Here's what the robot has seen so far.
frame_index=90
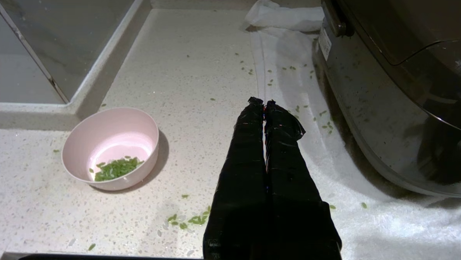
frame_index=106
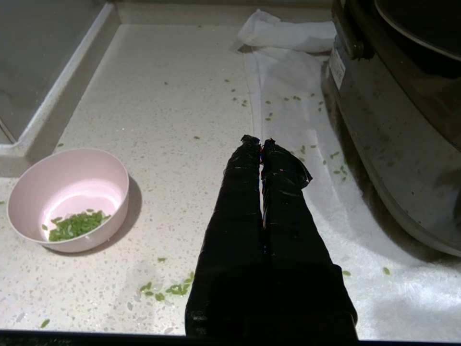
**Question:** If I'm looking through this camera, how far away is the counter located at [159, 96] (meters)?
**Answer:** 0.489 m.

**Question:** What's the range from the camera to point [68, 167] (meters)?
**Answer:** 0.357 m.

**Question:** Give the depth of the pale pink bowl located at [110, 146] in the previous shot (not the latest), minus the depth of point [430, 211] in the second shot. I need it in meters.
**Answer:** 0.113 m.

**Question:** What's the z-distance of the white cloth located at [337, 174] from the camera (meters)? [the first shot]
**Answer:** 0.337 m.

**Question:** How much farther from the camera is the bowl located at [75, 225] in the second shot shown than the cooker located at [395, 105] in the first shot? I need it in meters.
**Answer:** 0.095 m.

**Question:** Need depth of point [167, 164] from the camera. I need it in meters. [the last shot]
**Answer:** 0.399 m.

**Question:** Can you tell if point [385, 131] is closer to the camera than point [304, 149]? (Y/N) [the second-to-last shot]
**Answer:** Y.

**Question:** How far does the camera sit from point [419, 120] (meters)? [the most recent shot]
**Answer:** 0.244 m.

